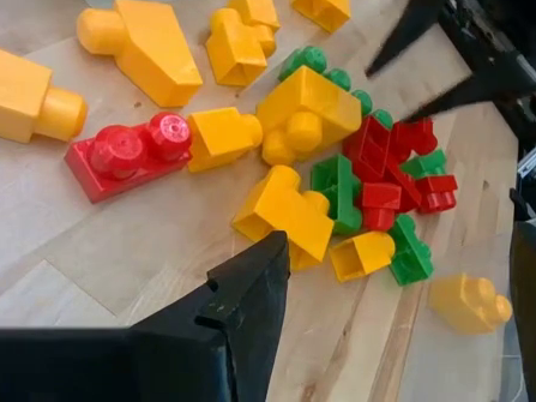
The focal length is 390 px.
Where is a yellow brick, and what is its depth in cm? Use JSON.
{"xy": [307, 113], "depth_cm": 29.8}
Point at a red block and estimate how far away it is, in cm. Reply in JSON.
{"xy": [119, 160], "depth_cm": 21.1}
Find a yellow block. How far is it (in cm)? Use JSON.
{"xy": [1, 101], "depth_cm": 18.5}
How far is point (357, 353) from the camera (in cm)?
31.7
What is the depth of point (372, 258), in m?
0.325
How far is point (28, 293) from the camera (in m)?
0.190
